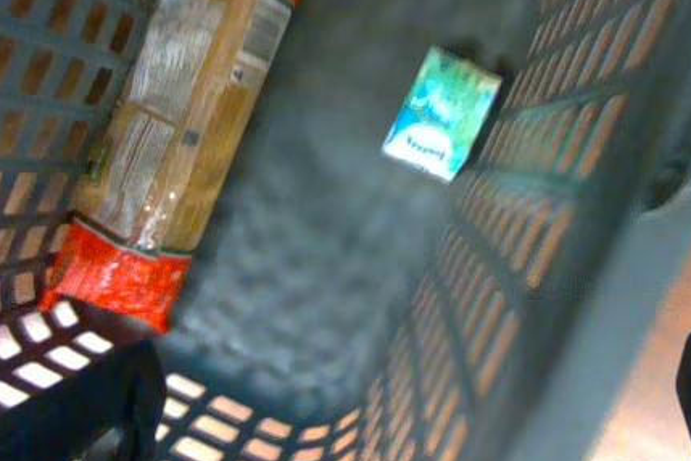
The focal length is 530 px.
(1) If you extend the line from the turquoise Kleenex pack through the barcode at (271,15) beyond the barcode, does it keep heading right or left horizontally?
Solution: left
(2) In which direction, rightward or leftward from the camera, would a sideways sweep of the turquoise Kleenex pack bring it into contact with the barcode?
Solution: leftward
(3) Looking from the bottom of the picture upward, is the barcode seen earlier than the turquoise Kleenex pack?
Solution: no
